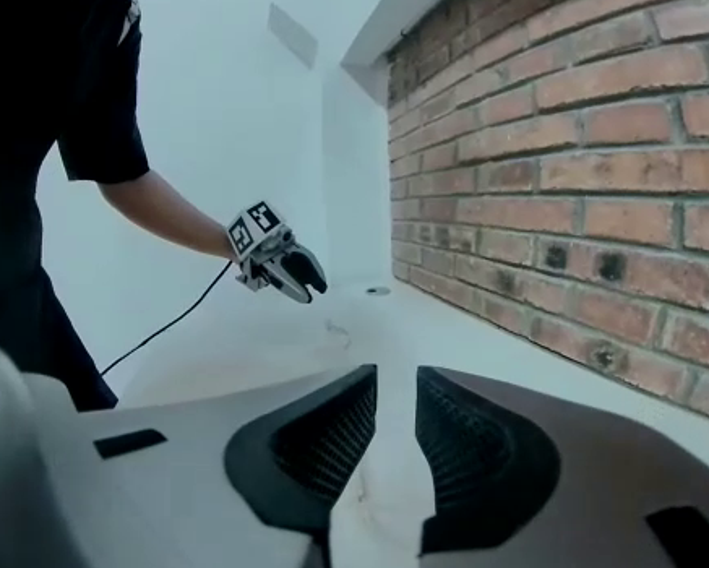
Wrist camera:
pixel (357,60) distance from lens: 0.545 metres.
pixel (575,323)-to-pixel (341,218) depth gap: 0.447 metres.
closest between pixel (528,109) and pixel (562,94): Pixel (562,94).
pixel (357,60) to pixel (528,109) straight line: 0.552 metres.
